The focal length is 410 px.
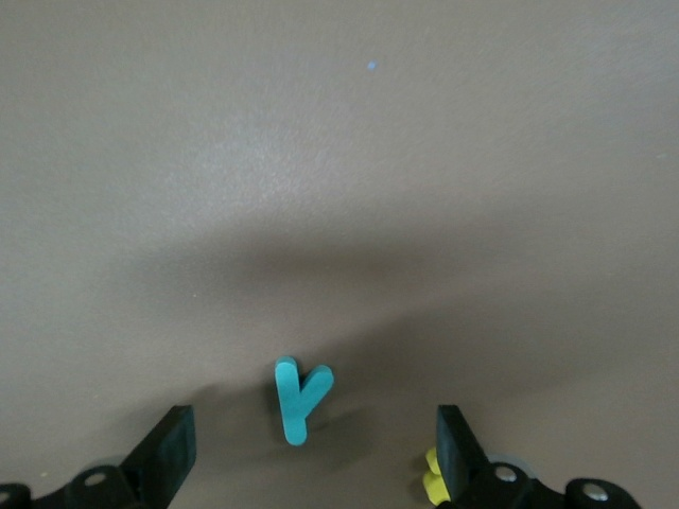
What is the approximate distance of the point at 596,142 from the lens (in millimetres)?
172

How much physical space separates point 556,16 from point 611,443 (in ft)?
0.618

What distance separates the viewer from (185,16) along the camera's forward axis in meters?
0.152

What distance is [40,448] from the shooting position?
0.537 feet

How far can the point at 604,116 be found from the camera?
0.171 meters

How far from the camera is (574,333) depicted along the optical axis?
180 millimetres

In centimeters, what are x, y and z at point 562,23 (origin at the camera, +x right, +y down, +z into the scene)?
(9.0, -9.6, 16.6)

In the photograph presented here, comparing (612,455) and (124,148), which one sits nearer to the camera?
(124,148)

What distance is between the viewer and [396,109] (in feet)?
0.535

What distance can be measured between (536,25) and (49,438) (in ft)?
0.843

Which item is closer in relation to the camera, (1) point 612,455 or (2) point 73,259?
(2) point 73,259

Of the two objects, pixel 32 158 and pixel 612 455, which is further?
pixel 612 455

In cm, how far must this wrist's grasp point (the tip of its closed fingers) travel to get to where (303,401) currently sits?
0.7

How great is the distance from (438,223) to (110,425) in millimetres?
157

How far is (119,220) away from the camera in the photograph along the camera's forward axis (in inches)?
6.20

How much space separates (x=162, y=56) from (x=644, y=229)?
0.691 feet

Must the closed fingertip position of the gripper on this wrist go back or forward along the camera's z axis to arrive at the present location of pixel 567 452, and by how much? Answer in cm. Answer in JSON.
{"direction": "forward", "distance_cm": 2.1}

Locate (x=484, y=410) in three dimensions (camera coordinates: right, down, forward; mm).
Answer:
(62, 67, 180)

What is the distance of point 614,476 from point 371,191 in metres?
0.174

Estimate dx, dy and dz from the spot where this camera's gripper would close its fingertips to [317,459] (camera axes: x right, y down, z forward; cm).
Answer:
(0.0, 2.4, 1.1)

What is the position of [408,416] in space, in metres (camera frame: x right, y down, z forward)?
(0.029, 0.068, 0.177)

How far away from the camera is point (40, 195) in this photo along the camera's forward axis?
15.4 centimetres

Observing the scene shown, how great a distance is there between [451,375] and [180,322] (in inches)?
4.53

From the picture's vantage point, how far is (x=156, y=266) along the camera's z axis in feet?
0.527

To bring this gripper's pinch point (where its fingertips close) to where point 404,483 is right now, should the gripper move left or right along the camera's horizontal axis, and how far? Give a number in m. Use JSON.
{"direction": "right", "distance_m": 0.038}
